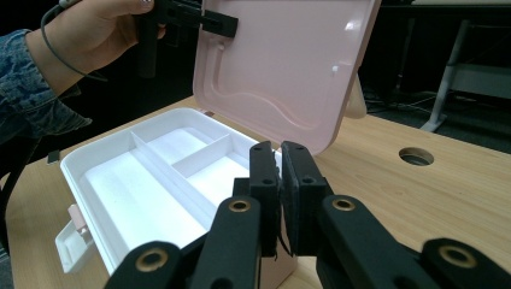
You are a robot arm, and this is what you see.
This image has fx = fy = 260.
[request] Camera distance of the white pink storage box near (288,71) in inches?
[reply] Approx. 10.8 inches.
